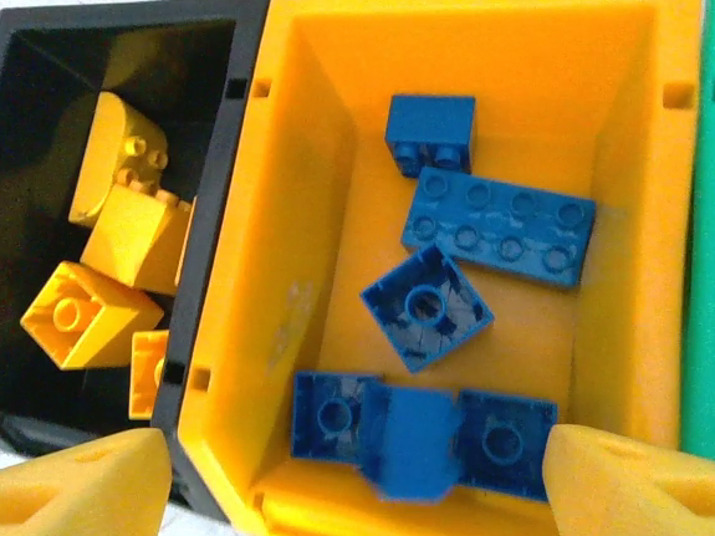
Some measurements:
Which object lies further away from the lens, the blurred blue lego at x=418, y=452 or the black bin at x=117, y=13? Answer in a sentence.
The black bin is the farther one.
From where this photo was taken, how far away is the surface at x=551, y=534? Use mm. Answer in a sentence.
Its depth is about 154 mm.
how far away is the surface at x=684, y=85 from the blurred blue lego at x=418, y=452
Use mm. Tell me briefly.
Approximately 120 mm.
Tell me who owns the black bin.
I can't tell who owns the black bin from the photo.
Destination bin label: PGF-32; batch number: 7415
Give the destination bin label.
PGF-32
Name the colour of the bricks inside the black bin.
Yellow
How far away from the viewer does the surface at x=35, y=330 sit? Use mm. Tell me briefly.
Close to 199 mm.
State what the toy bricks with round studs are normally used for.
They are normally used for building things by clicking them together.
